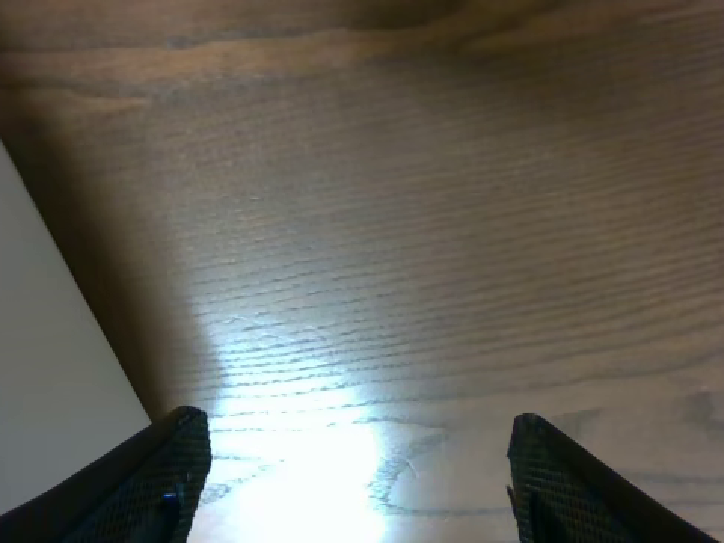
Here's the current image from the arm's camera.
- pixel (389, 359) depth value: 240 millimetres
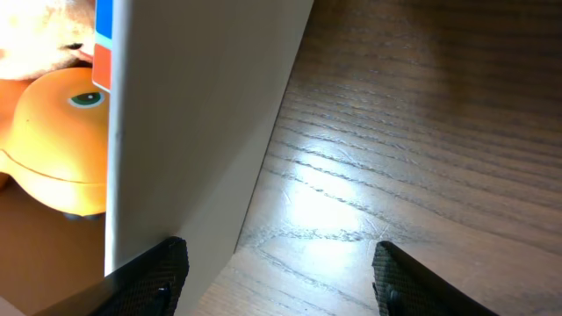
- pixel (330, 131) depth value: 144 millimetres
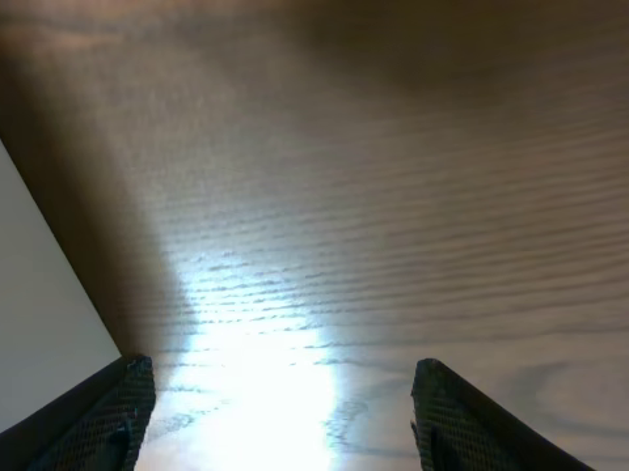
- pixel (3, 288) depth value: 161 millimetres
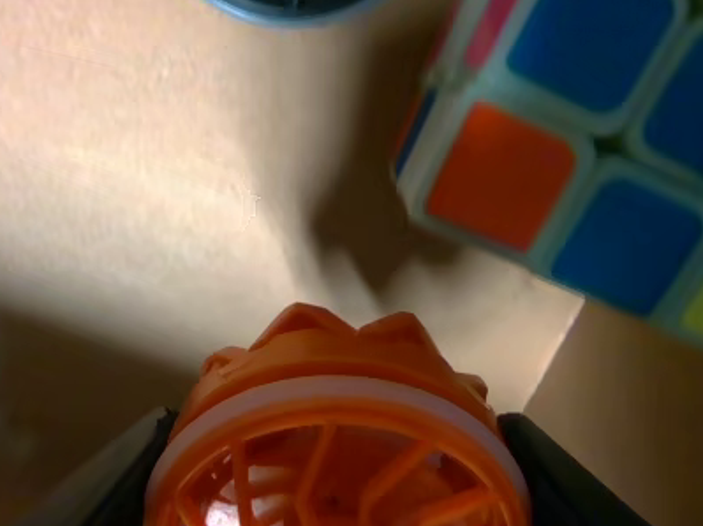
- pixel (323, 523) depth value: 72 millimetres
